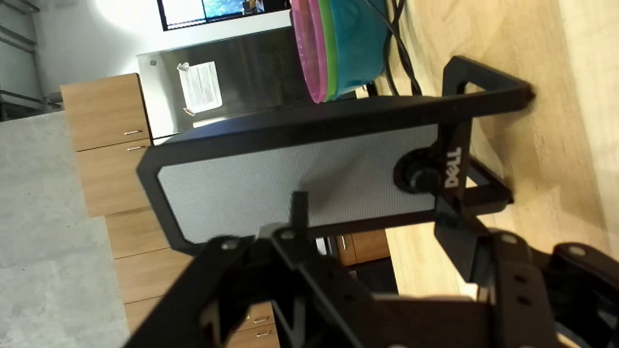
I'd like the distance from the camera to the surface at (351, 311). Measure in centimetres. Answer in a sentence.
It's 8.1 centimetres away.
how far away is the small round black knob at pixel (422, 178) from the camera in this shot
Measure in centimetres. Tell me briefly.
About 15.0 centimetres from the camera.
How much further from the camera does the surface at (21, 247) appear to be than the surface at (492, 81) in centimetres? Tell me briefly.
Approximately 241.0 centimetres.
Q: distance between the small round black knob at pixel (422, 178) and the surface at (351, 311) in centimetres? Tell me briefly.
About 8.4 centimetres apart.
